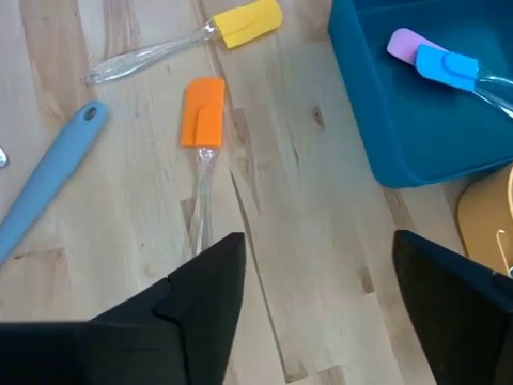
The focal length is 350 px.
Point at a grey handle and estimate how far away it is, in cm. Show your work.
Location: (75, 139)
Edges: (14, 203), (36, 218)
Apparent size = √((36 - 14)² + (218 - 203)²) = 27 px
Actual size ≈ 1.8 cm
Depth = focal length × actual size / apparent size = 350 × 1.8 / 27 = 23.3 cm
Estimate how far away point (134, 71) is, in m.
0.284
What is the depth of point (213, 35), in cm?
30.0
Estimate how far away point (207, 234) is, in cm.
26.9
